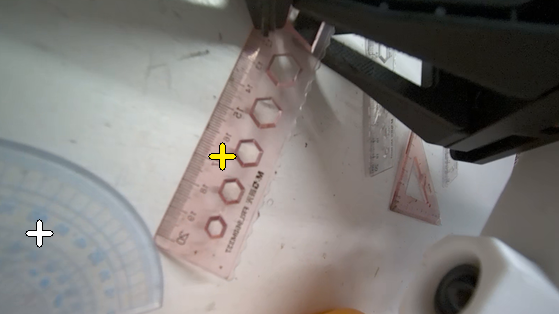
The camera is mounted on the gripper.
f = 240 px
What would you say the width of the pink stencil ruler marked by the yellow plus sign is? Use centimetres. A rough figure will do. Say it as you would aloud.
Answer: Four centimetres.
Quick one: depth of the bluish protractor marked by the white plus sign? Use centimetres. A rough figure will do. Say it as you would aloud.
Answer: Seven centimetres.
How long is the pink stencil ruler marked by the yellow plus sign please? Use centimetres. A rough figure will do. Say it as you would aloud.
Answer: Ten centimetres.
